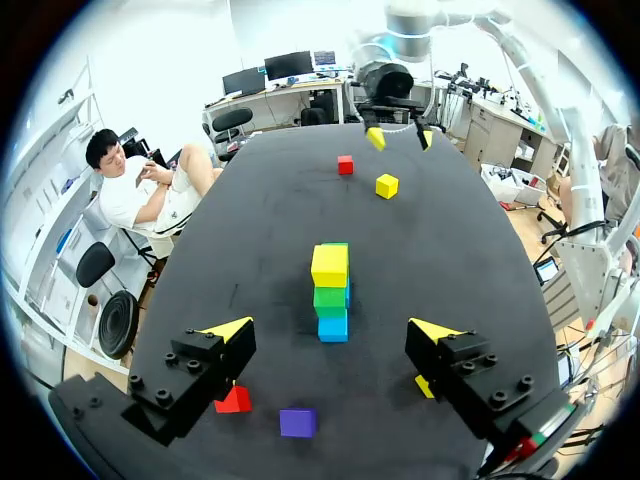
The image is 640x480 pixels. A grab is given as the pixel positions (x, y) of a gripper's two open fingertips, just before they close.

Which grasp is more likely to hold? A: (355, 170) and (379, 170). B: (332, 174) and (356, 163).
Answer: B

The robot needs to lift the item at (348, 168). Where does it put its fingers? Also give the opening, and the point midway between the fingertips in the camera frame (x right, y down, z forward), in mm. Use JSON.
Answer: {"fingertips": [[333, 169], [357, 168]], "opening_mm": 51, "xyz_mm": [35, -165, 435]}

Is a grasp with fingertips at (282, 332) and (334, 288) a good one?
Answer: No

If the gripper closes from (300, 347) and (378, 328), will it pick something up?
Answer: No

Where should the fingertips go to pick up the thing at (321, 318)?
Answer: [[303, 293], [358, 293]]

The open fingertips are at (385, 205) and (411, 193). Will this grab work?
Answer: No

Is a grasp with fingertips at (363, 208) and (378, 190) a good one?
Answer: No

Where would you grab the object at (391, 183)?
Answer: [[374, 186], [399, 194]]

